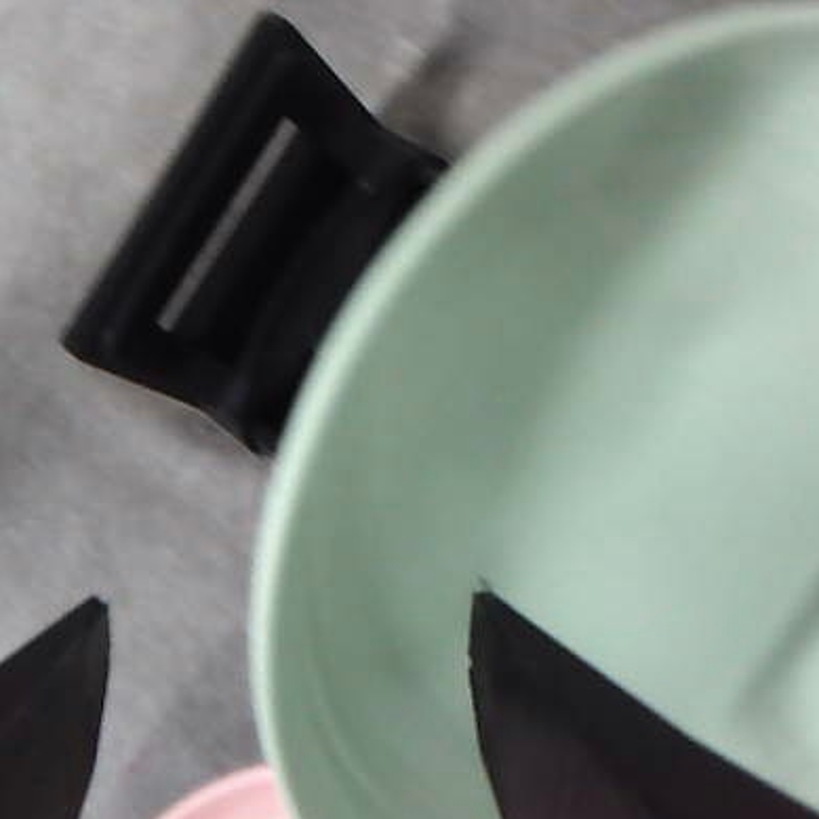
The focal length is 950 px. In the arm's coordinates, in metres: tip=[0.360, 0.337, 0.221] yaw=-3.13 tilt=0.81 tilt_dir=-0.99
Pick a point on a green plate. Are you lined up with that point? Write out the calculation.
Green plate: pixel (626, 390)
Spot straight below the gripper: (589, 659)
Error right in the image ≈ 0.031 m
Error up in the image ≈ 0.053 m
Image right, in the arm's axes = (cos(yaw), sin(yaw)) = (cos(-3.13), sin(-3.13)) = (-1.000, -0.012)
Image up, in the arm's axes = (-sin(yaw), cos(yaw)) = (0.012, -1.000)
Move = error right · image right + error up · image up = 0.031 · (-1.000, -0.012) + 0.053 · (0.012, -1.000) = (-0.030, -0.053) m
Goal = tip + move = (0.360, 0.337) + (-0.030, -0.053) = (0.330, 0.284) m
Length of the move = √((-0.030)² + (-0.053)²) = 0.061 m
Lined up (within 0.02 m)? 0.061 ≥ 0.02, so no
